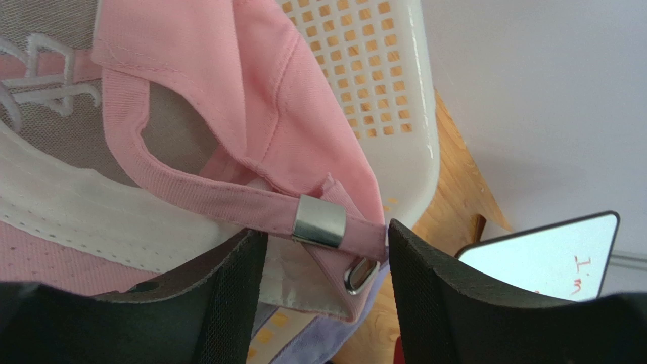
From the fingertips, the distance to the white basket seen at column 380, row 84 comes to 5 inches.
